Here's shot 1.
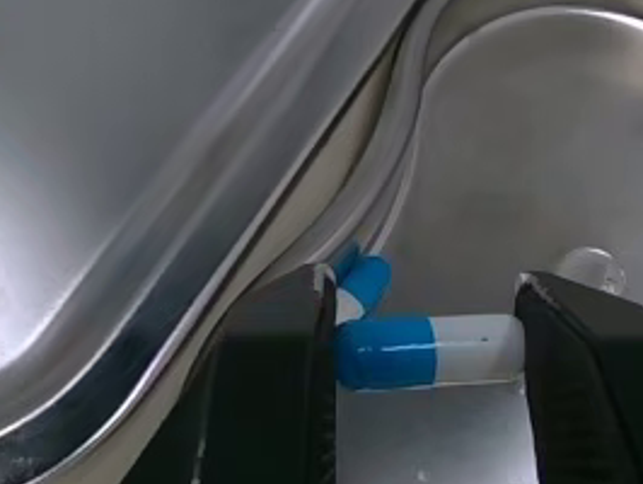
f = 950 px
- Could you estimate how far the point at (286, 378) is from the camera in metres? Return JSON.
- {"value_m": 0.074}
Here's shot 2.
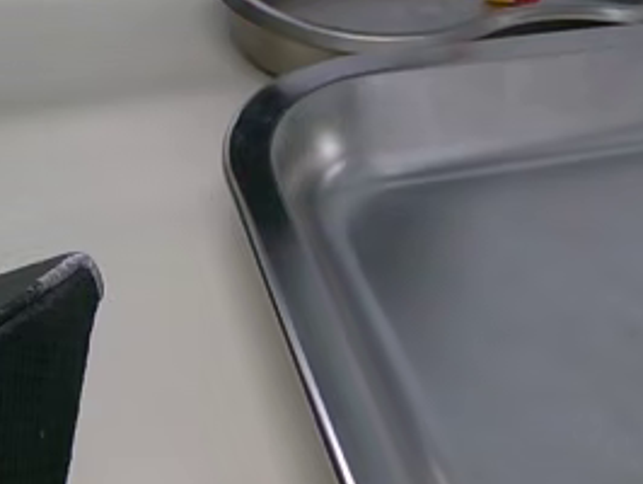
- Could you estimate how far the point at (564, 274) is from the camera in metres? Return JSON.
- {"value_m": 0.227}
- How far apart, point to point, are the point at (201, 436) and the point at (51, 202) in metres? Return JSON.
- {"value_m": 0.085}
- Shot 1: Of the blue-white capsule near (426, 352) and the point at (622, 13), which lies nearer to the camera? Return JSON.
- {"value": "blue-white capsule near (426, 352)"}
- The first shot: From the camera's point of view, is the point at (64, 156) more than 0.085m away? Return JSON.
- {"value": true}
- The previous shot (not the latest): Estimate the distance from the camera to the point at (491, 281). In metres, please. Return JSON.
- {"value_m": 0.197}
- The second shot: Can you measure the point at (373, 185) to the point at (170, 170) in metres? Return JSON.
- {"value_m": 0.055}
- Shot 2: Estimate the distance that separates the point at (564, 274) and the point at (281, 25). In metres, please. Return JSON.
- {"value_m": 0.106}
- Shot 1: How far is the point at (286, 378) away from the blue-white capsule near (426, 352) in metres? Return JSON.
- {"value_m": 0.028}
